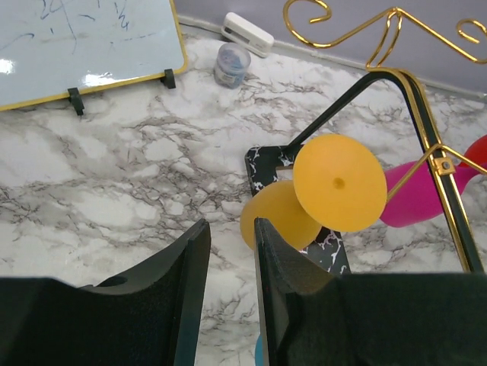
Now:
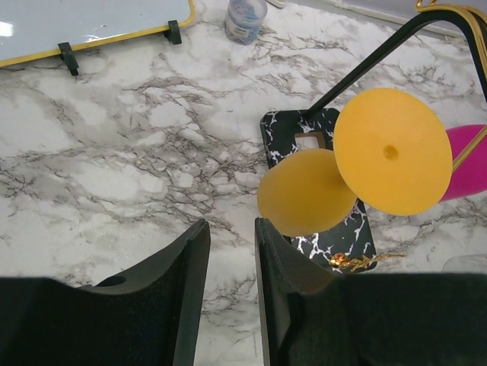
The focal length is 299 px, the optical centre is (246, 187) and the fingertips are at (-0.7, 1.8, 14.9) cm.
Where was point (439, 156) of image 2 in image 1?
[376, 186]
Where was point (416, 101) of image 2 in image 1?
[357, 143]
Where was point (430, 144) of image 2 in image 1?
[369, 177]
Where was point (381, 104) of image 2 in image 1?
[331, 147]
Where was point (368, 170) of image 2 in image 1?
[321, 197]
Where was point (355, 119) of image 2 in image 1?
[309, 157]
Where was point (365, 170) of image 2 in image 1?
[318, 197]
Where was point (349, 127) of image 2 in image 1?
[305, 164]
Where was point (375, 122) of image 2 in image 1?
[326, 160]
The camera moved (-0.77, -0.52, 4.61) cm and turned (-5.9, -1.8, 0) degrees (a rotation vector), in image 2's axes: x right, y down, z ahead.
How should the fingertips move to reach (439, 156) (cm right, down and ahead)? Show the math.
Same point in image 1: (376, 186)
Lens distortion: small
Without the rotation = (376, 186) rotated by (5.9, 1.8, 0) degrees = (388, 155)
Disparity in x = 388 - 439 = -51 px
Pixels from centre = 388 - 246 = 142 px
Depth = (focal length · move right - pixels from centre · move ahead) / disparity = (299 · (-0.77) - 142 · 4.61) / (-51) = (-230.23 - 654.62) / (-51) = -884.85 / (-51) = 17.4 cm
Right of the camera ≈ 11.4 cm
Down from the camera ≈ -1.8 cm
From the fingertips = (right, down, depth) - fingertips = (11.4, -1.8, 17.4) - (-0.7, 1.8, 14.9) = (12.1, -3.6, 2.5) cm
Would the fingertips close on that exact spot? no
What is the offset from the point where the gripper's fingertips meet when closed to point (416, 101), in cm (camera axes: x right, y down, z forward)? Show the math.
Same point in image 1: (357, 143)
Lens distortion: small
Without the rotation = (357, 143) rotated by (5.9, 1.8, 0) degrees = (370, 110)
Disparity in x = 370 - 416 = -46 px
Pixels from centre = 370 - 246 = 124 px
Depth = (focal length · move right - pixels from centre · move ahead) / disparity = (299 · (-0.77) - 124 · 4.61) / (-46) = (-230.23 - 571.64) / (-46) = -801.87 / (-46) = 17.4 cm
Right of the camera = (x - centre x) · depth / focal length = (416 - 246) · 17.4 / 299 = 9.9 cm
Down from the camera = (y - centre y) · depth / focal length = (101 - 187) · 17.4 / 299 = -5.0 cm
From the fingertips = (right, down, depth) - fingertips = (9.9, -5.0, 17.4) - (-0.7, 1.8, 14.9) = (10.6, -6.8, 2.5) cm
Would the fingertips close on that exact spot? no
